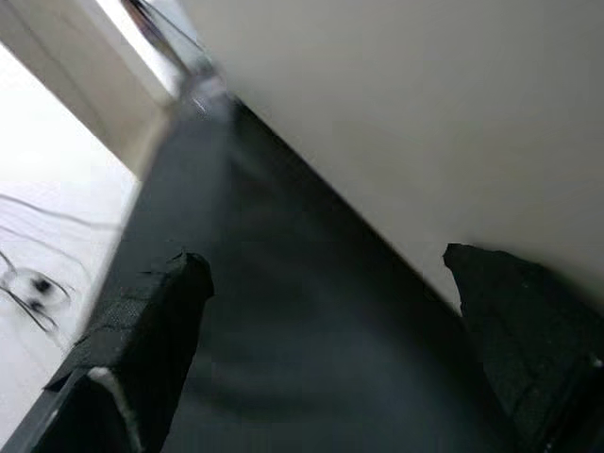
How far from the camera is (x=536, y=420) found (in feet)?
0.214

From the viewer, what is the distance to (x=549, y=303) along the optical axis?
0.210 feet

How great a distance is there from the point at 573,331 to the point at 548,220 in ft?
0.079

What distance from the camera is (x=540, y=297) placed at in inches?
2.59

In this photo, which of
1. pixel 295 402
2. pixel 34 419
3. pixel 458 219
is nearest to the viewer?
pixel 34 419

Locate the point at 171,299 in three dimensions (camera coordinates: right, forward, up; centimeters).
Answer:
(-2.7, 7.7, -1.5)

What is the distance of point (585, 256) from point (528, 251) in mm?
11

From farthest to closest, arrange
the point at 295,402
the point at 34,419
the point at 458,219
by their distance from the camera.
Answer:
the point at 295,402
the point at 458,219
the point at 34,419

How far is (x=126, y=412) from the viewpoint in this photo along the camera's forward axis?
6.1 cm

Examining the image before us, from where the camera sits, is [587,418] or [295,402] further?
[295,402]

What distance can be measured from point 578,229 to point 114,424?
87 mm

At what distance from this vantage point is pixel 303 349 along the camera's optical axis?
7.73 inches

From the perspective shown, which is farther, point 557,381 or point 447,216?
point 447,216

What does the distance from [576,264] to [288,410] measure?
142 millimetres

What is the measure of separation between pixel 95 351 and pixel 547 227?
85 millimetres

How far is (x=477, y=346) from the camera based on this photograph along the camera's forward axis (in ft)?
0.276

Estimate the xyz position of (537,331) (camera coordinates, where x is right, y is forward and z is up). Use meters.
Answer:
(0.040, 0.066, -0.018)

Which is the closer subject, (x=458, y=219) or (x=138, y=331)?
(x=138, y=331)

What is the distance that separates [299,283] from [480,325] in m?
0.151

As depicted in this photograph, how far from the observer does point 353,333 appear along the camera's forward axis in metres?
0.190

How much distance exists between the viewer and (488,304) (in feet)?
0.263

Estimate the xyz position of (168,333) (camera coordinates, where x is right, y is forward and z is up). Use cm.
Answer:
(-2.7, 7.4, -2.1)

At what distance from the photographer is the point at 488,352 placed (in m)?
0.080
